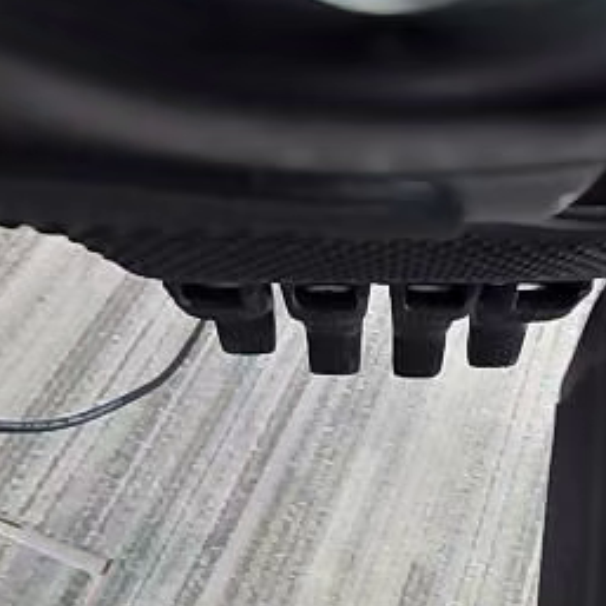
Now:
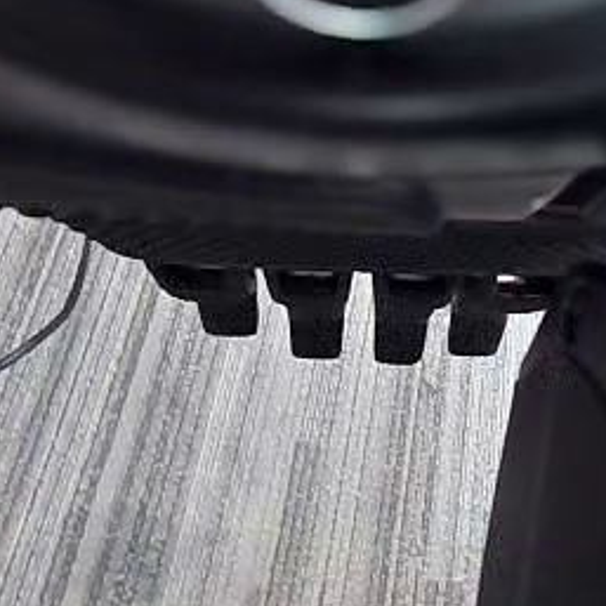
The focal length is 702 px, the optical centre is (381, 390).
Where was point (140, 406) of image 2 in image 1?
[270, 490]
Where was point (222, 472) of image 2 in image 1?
[336, 578]
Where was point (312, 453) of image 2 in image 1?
[431, 579]
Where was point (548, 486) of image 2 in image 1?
on the gripper
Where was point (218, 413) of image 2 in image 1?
[346, 516]
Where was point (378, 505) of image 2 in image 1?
out of view
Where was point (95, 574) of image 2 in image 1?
out of view
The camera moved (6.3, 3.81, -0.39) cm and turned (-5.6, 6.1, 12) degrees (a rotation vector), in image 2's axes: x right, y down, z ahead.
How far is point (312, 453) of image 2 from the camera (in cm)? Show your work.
Same point in image 1: (431, 579)
Lens distortion: small
Corrected for the turn = (431, 579) rotated by (5.6, -6.1, -12) degrees = (387, 500)
Shift in x = 387 − 312 = 75 px
Pixels from centre = 387 − 381 = 6 px
Depth = (focal length × move right − pixels from centre × move ahead) ÷ shift = (702 × 6.3 − 6 × (-0.39)) ÷ 75 = (4422.6 − (-2.34)) ÷ 75 = 4424.94 ÷ 75 = 59.0 cm
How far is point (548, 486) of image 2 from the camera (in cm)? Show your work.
Same point in image 1: it moves with the camera, so can't triangulate
Depth by eye ≈ 6.0 cm
